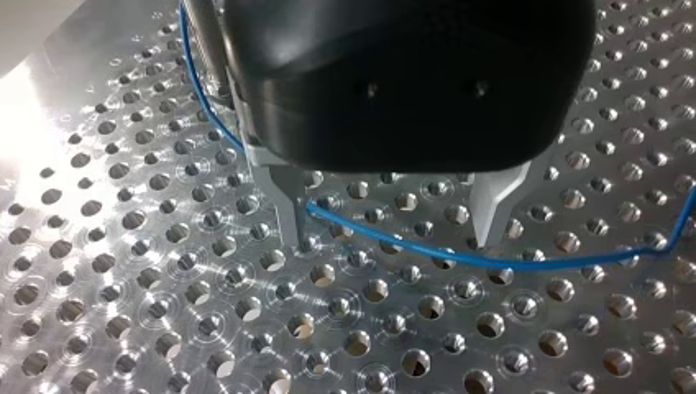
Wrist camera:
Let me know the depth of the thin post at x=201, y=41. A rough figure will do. 21 cm
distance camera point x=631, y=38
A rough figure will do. 24 cm
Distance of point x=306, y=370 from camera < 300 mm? yes
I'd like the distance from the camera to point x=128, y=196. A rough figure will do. 21 cm
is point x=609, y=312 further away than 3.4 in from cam yes
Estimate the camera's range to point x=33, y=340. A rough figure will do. 17 cm
